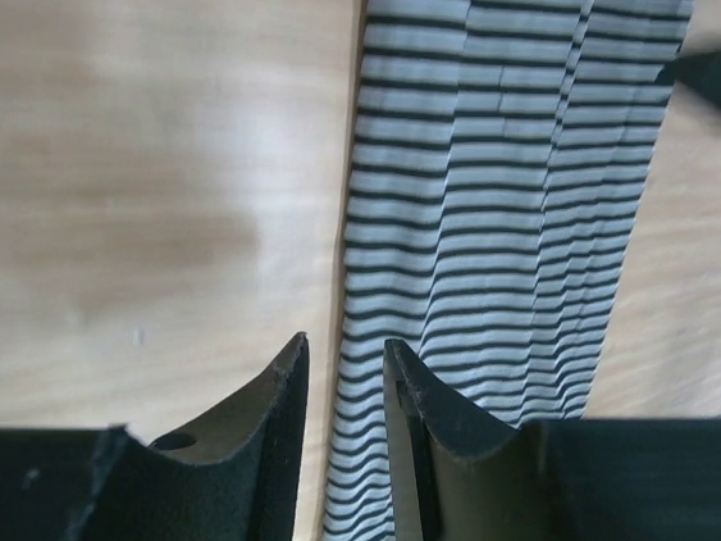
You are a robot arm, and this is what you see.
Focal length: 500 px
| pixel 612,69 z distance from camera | 0.234 metres |
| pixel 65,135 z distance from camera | 0.135 metres |
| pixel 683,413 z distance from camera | 0.465 metres |
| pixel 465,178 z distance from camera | 0.211 metres |
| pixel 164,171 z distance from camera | 0.151 metres |
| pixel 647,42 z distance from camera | 0.238 metres |
